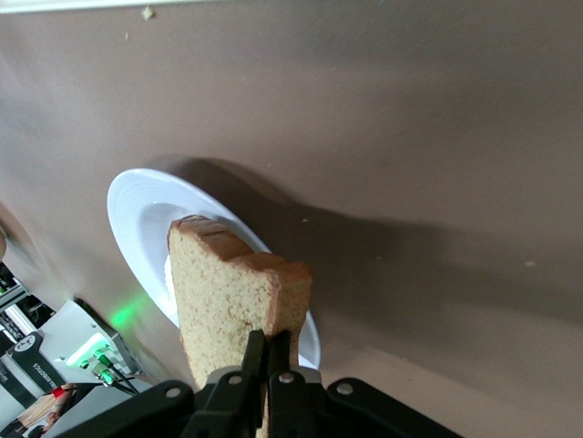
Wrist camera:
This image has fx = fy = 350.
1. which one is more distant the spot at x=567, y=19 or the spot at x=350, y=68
the spot at x=350, y=68
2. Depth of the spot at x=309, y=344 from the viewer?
27.2 centimetres
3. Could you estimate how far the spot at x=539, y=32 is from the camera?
11.3 centimetres
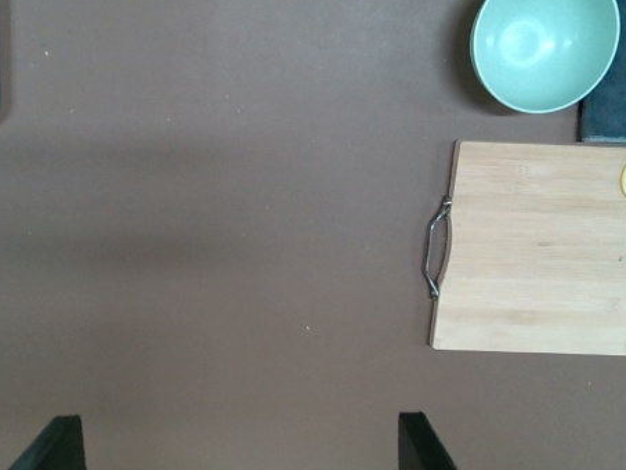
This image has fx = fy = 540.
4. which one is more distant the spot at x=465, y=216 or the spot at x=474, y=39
the spot at x=465, y=216
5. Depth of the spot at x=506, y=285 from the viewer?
60.7 centimetres
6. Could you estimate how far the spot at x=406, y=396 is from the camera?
64.6 centimetres
